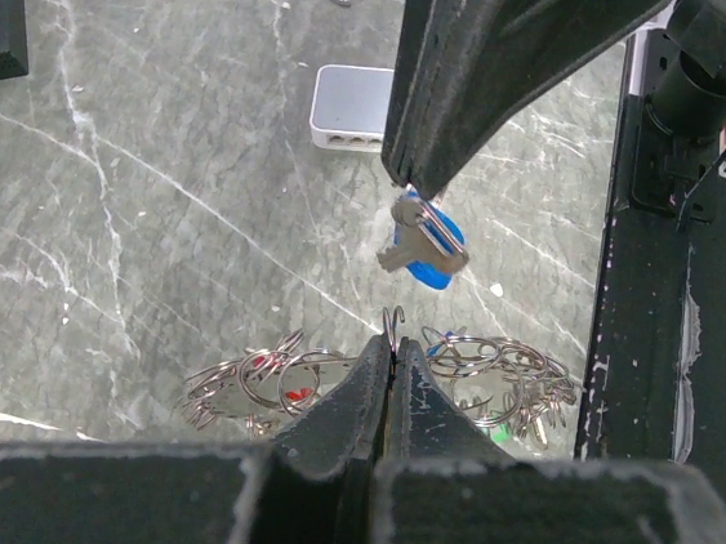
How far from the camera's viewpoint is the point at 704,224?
16.42 inches

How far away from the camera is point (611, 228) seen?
421 mm

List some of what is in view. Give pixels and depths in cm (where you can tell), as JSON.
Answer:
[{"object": "keyring", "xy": [393, 321]}, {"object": "table", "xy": [108, 228], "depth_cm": 43.7}, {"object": "blue key", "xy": [433, 248], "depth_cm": 14.2}]

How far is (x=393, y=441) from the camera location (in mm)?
81

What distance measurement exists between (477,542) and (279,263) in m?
0.396

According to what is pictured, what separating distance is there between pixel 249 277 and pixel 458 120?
323 millimetres

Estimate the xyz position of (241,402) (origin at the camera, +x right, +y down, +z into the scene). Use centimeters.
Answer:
(-7.9, 8.7, 37.7)

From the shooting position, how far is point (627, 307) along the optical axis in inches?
15.50

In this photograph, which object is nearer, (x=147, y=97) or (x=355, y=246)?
(x=355, y=246)

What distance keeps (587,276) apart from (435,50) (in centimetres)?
34.3

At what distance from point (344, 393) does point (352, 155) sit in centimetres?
37.4

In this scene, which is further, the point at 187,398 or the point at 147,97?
the point at 147,97

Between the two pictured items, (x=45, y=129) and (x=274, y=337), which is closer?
(x=274, y=337)

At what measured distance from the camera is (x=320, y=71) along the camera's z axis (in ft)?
1.530

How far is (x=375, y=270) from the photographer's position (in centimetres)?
41.6

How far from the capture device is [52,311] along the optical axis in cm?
41.1

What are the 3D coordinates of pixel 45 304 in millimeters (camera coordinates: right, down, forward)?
(-221, 23, 414)

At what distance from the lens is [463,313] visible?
1.309ft
